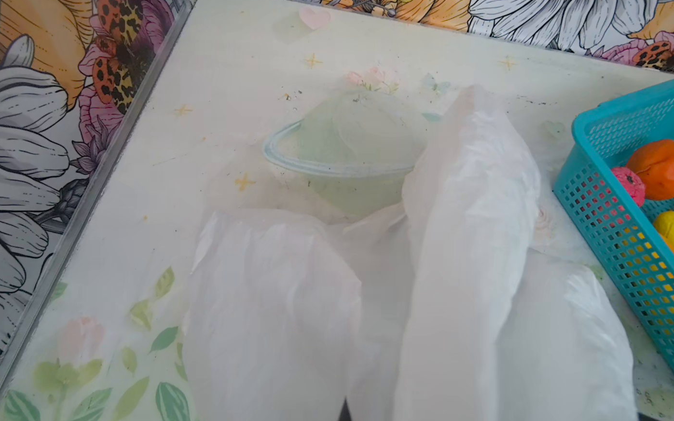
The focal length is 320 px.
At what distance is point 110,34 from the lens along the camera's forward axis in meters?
0.459

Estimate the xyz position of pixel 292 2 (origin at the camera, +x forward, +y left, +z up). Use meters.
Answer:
(0.565, 0.072, 0.332)

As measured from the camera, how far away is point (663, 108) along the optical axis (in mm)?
397

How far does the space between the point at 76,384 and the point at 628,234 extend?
0.569 meters

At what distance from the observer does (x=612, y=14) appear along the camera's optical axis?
19.86 inches

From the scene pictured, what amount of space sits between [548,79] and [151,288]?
2.110 feet

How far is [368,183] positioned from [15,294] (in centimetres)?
40.3

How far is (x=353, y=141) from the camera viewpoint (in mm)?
452

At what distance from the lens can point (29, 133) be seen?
373mm

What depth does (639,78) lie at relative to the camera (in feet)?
1.747

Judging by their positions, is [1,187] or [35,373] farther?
[1,187]

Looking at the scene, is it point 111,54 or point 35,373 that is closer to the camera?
point 35,373

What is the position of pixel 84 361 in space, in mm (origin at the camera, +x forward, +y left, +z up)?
(337, 238, -135)

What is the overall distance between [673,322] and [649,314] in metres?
0.026

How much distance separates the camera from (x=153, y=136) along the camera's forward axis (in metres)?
0.441

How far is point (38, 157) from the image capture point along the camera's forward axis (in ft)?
1.274

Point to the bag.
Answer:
(469, 282)

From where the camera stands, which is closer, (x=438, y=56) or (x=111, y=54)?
(x=111, y=54)
